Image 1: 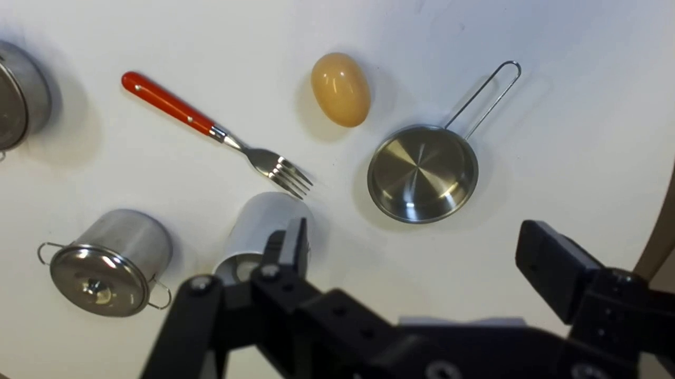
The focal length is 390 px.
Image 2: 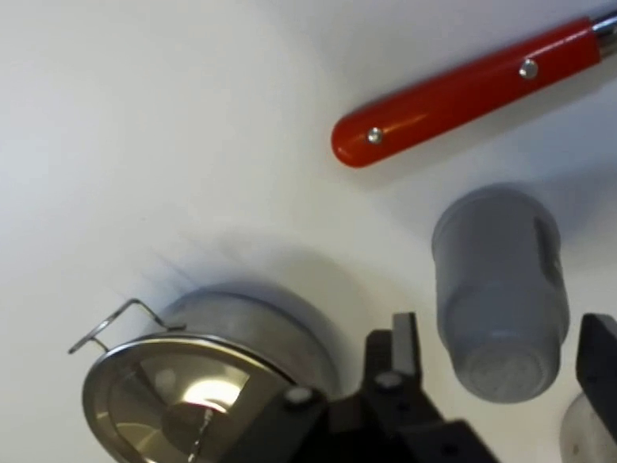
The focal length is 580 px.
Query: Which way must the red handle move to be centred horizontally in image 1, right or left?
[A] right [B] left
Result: A
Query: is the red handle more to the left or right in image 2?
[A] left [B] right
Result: B
